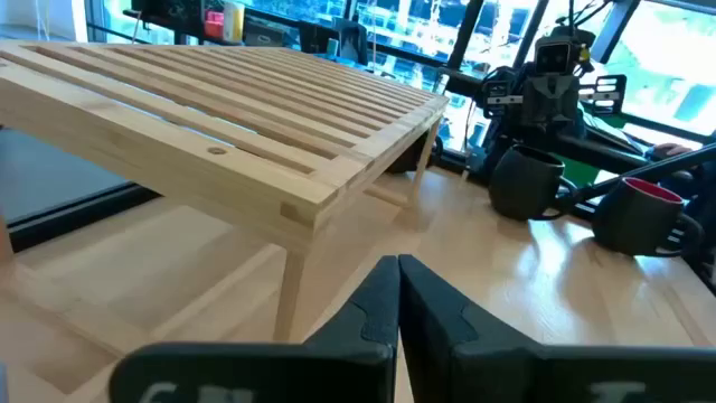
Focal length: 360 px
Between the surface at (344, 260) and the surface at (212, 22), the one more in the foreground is the surface at (344, 260).
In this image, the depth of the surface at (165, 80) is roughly 9.6 inches.
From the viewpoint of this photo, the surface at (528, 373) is 1.5 inches away.
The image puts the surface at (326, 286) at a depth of 14.0 inches.
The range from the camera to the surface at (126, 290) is 11.5 inches.
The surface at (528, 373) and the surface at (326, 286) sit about 13.0 inches from each other.
